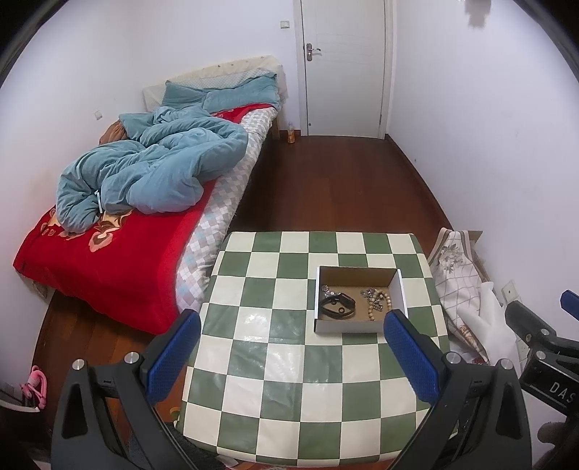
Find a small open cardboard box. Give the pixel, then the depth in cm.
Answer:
(359, 327), 39.5 cm

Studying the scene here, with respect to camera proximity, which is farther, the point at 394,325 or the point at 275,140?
the point at 275,140

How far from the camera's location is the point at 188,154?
56.6 cm

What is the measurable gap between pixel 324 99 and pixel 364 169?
2.954 ft

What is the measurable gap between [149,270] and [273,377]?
0.406 m

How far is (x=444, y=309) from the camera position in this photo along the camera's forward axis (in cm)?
69.2

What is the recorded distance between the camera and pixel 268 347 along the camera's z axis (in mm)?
414

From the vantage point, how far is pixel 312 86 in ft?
5.836

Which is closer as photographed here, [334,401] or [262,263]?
[334,401]

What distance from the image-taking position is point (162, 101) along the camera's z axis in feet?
5.656

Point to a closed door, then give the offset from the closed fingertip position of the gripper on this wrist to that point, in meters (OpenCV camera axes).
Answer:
[344,65], offset (0.510, -1.765, 1.437)

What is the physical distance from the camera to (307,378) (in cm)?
36.8

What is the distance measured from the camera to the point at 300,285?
0.511 meters

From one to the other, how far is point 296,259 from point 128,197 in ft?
2.134

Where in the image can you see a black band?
(337, 306)

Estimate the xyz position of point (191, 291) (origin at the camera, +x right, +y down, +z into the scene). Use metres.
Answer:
(-0.253, 0.118, 0.513)

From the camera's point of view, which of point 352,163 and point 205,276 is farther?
point 352,163

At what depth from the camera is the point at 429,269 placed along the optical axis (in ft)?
1.675

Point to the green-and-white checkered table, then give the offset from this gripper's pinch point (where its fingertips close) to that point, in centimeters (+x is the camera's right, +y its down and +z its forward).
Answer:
[275,362], offset (-3.1, 19.5, 26.2)

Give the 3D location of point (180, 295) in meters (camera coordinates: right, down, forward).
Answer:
(-0.283, 0.127, 0.507)

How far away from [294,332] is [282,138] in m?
2.231
